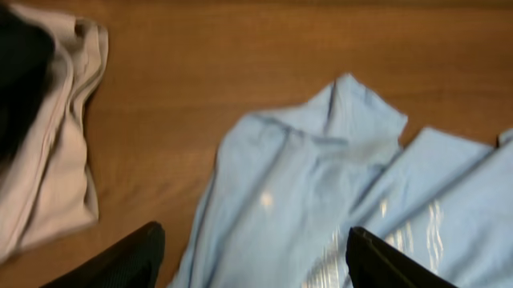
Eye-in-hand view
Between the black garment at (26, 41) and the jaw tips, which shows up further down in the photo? The jaw tips
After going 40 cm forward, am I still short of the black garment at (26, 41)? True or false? False
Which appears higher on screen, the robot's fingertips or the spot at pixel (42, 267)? The robot's fingertips
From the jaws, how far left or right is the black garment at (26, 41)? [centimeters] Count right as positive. -18.9
